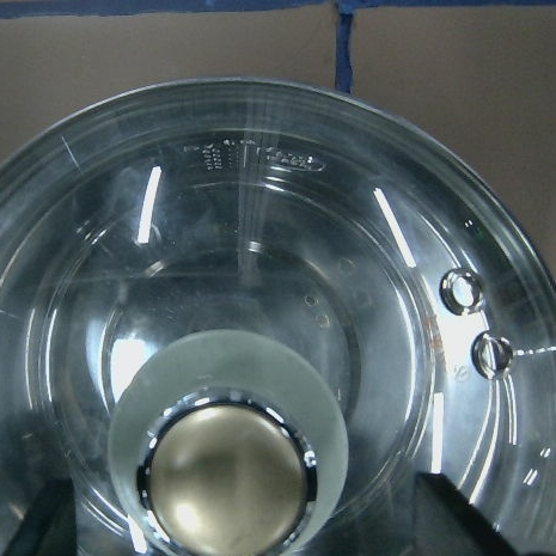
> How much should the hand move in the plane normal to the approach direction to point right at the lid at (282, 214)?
Right: 28 mm, then up: 80 mm
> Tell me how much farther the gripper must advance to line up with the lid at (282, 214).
Approximately 114 mm
